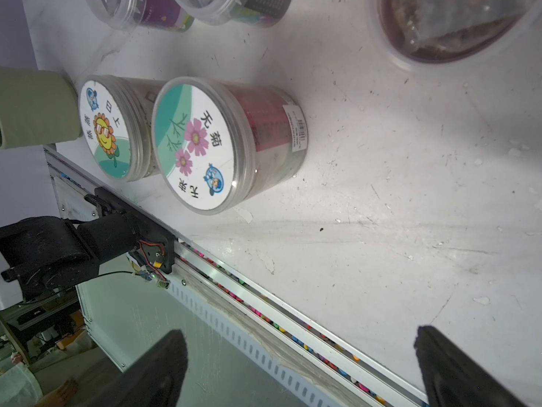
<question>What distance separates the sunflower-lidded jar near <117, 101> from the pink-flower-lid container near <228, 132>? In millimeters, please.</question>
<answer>115 millimeters</answer>
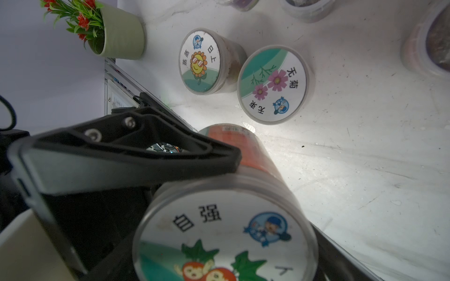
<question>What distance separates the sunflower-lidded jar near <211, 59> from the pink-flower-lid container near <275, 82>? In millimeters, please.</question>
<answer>93 millimeters</answer>
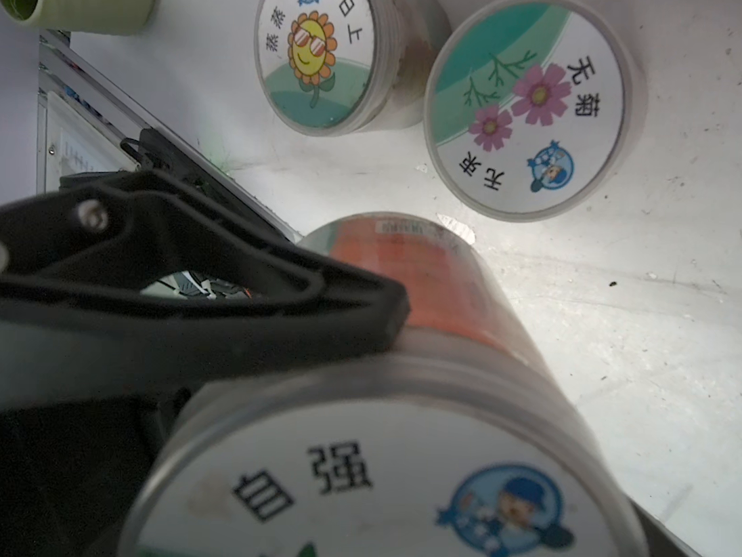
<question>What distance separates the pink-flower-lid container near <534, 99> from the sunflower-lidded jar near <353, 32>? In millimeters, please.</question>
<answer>91 millimeters</answer>
